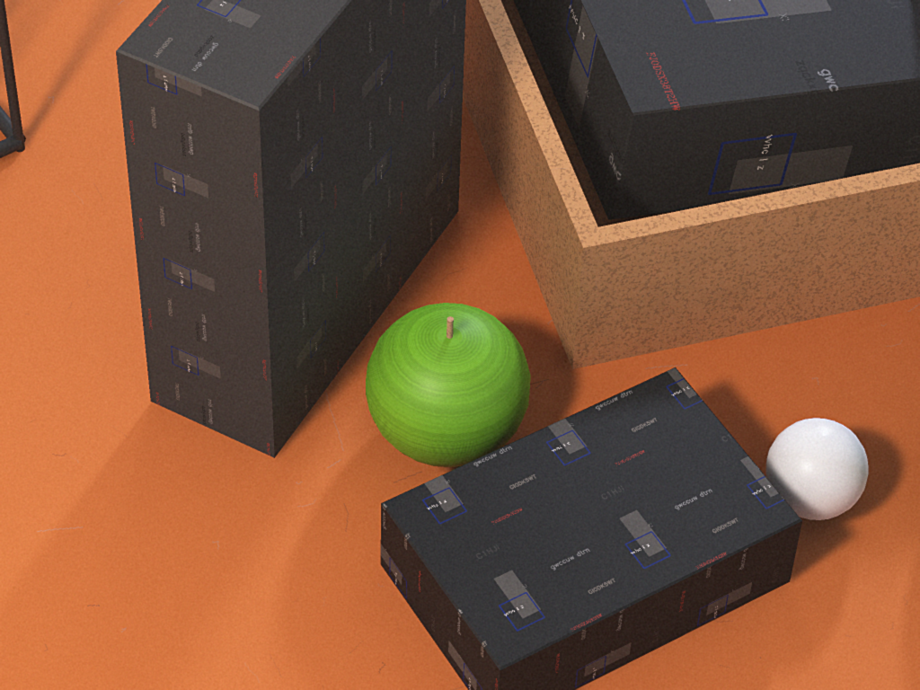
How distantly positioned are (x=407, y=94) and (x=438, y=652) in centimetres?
21.6

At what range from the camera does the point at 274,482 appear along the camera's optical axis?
1.081 metres

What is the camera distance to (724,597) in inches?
40.71

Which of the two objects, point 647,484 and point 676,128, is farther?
point 676,128

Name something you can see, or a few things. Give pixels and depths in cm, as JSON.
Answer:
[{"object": "box", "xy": [282, 190], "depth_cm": 98.4}]

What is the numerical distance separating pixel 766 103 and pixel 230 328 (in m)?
0.247

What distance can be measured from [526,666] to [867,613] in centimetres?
14.7

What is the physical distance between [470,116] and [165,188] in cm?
24.9

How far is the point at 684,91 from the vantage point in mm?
1115

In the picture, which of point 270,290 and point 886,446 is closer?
point 270,290

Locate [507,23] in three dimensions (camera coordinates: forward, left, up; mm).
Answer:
(1143, -20, 135)

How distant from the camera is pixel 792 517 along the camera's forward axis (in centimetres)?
102.4

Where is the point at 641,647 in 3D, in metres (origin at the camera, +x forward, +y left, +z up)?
(1.026, -0.068, -0.114)

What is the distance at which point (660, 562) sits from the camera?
3.312 feet

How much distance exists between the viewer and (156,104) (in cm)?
96.3

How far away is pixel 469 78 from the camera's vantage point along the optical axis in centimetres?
120.0

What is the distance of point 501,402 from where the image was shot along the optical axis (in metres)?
1.052

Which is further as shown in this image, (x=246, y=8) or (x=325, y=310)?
(x=325, y=310)
